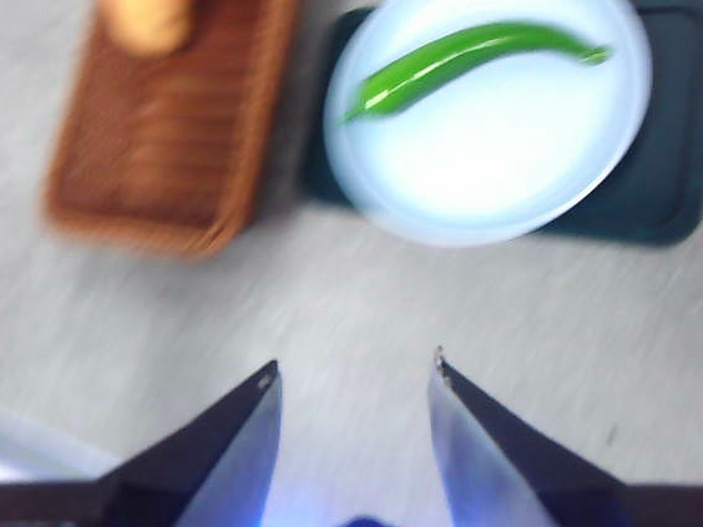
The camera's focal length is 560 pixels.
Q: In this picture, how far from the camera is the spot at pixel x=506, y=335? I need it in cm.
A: 35.6cm
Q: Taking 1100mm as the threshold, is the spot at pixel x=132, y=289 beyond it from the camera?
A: No
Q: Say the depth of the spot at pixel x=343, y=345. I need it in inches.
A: 15.6in
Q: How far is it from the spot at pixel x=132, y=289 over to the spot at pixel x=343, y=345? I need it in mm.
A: 204mm
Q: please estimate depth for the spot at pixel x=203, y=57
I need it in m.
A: 0.483m
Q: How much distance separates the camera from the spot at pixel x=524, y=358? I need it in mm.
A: 348mm
